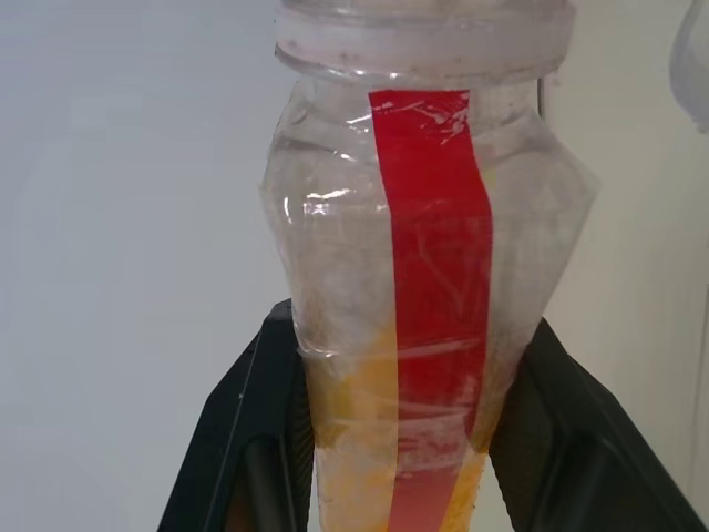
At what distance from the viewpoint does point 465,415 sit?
68mm

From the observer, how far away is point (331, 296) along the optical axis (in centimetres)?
6.3

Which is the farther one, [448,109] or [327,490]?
[327,490]

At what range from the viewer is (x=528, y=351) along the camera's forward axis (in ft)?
0.22

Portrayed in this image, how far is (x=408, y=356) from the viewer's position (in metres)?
0.06

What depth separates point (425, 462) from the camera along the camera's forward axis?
0.241ft

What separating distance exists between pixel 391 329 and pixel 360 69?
35 millimetres

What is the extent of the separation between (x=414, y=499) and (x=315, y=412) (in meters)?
0.03

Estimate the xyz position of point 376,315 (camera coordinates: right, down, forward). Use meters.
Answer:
(0.003, 0.007, 0.060)

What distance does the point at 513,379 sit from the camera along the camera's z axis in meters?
0.07

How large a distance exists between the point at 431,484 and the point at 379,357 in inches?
1.24

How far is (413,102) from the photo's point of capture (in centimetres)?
6.0

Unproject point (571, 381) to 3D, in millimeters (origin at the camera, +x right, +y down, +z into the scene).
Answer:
(31, 17, 63)

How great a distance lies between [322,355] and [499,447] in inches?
1.40

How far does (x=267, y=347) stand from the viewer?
0.231ft

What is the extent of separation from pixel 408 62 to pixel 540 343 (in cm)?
4.7

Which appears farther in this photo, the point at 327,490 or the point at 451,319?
the point at 327,490

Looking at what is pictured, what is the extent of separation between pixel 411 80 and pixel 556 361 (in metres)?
0.05

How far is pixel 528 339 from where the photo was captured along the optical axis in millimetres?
68

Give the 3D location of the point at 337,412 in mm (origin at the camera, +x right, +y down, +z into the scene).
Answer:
(-3, 24, 70)
